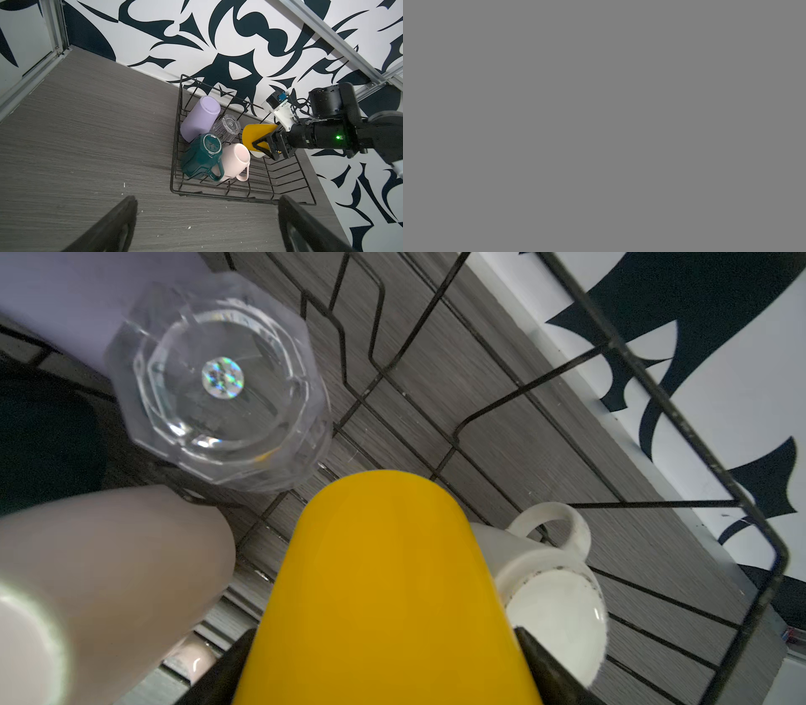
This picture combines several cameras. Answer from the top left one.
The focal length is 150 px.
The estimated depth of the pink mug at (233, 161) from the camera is 0.365 m.
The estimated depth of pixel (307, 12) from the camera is 0.418 m.
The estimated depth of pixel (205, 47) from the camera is 0.524 m.
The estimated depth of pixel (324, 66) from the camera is 0.593 m.
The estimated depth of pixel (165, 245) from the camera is 0.317 m.
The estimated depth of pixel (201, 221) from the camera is 0.374 m.
